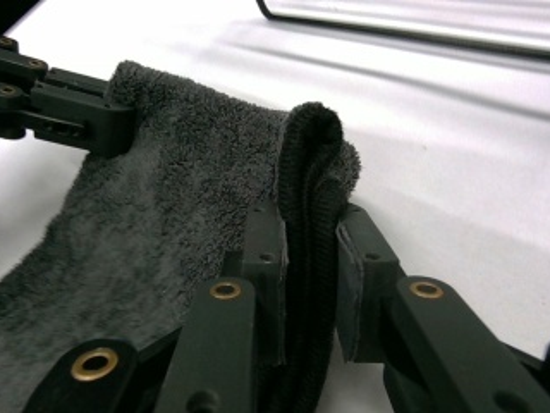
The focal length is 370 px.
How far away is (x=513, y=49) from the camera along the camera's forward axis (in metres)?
0.155

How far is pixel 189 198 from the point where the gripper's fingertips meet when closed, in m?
0.049

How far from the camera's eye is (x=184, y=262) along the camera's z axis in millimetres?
125

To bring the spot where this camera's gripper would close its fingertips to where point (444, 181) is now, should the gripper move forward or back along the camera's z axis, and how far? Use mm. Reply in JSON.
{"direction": "forward", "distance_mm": 24}

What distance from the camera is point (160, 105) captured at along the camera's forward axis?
0.541 ft

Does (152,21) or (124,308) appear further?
(152,21)

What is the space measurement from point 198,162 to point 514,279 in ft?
0.375

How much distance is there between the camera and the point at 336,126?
0.093 metres

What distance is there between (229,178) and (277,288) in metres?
0.064

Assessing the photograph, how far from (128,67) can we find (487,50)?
157 mm

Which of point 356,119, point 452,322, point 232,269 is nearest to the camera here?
point 452,322

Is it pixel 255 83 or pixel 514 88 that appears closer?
pixel 514 88

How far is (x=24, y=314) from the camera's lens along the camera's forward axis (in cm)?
15.4

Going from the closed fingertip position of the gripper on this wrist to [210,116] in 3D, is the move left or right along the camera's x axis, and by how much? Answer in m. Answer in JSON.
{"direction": "left", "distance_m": 0.033}

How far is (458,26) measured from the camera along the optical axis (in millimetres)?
172

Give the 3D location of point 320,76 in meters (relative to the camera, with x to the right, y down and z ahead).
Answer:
(0.023, -0.066, 0.189)

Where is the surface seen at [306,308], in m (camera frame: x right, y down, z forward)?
(0.008, 0.024, 0.089)

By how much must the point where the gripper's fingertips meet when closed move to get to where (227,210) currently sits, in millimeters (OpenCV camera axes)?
(-23, -5, 11)

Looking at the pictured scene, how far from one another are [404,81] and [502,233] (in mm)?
81

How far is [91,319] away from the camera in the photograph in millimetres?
136

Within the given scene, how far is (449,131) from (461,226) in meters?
0.041

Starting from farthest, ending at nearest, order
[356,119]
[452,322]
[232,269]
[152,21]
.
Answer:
[152,21] → [356,119] → [232,269] → [452,322]

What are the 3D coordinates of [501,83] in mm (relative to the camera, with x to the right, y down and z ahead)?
(90, -49, 149)

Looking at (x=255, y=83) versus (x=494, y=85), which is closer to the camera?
(x=494, y=85)

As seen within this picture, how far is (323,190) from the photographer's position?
0.093 metres

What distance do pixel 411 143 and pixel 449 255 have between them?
4.9 cm

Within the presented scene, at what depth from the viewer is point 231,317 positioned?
61 millimetres
